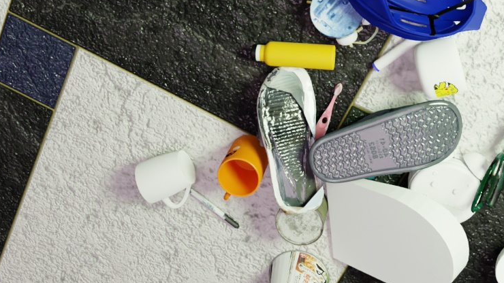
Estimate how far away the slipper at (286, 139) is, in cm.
111.7
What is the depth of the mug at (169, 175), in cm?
118.8
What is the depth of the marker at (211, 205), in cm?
122.8
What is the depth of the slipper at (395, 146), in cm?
108.1
